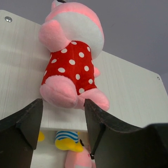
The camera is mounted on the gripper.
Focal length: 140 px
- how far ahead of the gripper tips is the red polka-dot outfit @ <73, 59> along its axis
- 5.8 cm
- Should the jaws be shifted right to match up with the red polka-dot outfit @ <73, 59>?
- Yes
